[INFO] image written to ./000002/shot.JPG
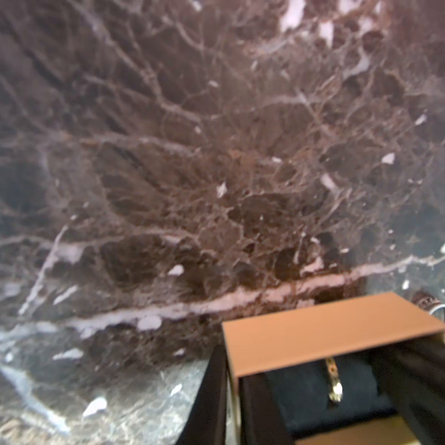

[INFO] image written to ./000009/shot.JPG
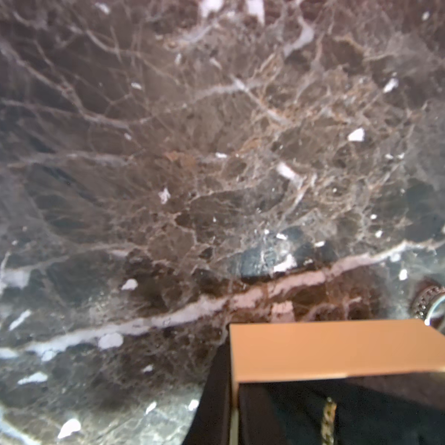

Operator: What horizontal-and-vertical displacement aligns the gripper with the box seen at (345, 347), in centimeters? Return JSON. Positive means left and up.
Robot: {"left_cm": -3.7, "up_cm": 1.5}
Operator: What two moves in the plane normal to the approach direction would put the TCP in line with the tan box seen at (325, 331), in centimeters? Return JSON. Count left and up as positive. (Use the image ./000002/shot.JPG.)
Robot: {"left_cm": -3.3, "up_cm": 1.5}
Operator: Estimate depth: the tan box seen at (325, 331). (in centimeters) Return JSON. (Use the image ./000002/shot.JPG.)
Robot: {"result_cm": 8.8}
